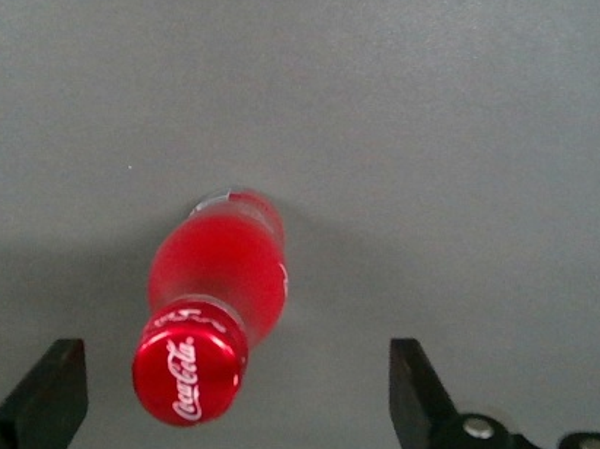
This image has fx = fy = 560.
**If you crop this photo a little at a time from the top edge, which of the bottle @ (x=219, y=279) or the cap @ (x=190, y=362) gets cut off first?**
the bottle

**Working up from the photo's lower edge, would the bottle @ (x=219, y=279) be met sooner than the cap @ (x=190, y=362)?**
no

**Assuming grippers parked at each side edge of the image and the closer one picks things up, will the left gripper pick up the cap @ (x=190, y=362)?**
yes

